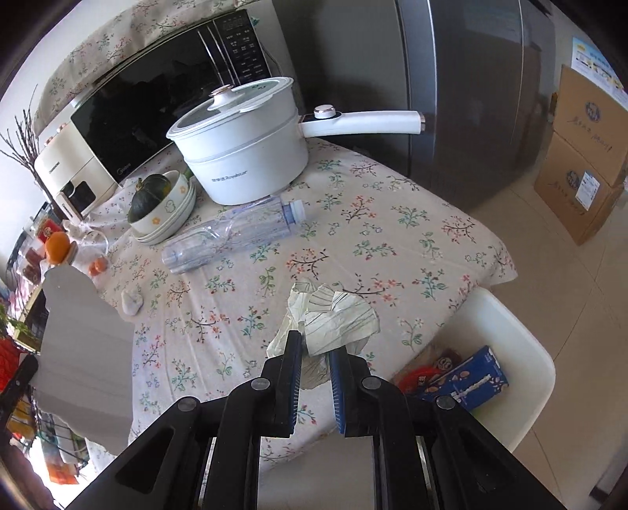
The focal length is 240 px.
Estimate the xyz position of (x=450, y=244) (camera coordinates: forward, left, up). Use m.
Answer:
(0.277, -0.176, 0.041)

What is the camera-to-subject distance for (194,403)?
65 millimetres

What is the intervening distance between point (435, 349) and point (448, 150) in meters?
0.425

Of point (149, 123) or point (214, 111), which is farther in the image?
point (149, 123)

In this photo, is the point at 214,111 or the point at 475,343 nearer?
the point at 214,111

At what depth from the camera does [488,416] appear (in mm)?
293

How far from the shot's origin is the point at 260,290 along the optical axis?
308 mm

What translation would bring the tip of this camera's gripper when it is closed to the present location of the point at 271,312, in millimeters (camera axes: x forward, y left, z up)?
(157, 54, -9)

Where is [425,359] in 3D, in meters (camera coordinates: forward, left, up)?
(0.455, -0.234, -0.180)

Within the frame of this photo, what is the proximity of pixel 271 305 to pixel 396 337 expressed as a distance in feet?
0.501

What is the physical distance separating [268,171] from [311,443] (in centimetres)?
37.7

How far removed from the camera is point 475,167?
0.475m

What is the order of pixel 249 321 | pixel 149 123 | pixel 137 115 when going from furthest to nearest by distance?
pixel 149 123 > pixel 137 115 > pixel 249 321

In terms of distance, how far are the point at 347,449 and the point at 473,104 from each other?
77.8 centimetres

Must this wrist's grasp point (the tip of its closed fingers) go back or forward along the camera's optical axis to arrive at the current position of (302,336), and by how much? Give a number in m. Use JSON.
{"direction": "back", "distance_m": 0.019}

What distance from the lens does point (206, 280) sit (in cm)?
33.8

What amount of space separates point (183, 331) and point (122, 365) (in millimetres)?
155

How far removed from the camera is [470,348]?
37.6 centimetres

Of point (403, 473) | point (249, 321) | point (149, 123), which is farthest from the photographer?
point (149, 123)

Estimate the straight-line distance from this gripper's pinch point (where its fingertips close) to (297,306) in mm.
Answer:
24

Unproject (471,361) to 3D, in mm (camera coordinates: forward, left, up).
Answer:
(327, -263, -144)

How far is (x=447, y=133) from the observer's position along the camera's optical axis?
35.2cm

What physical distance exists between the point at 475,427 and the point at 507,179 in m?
0.965

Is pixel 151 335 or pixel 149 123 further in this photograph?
pixel 149 123

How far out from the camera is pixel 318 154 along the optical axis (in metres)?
0.451

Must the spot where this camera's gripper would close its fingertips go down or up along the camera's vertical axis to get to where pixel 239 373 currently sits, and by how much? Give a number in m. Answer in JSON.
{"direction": "down", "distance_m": 0.077}

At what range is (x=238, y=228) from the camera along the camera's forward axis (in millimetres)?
308
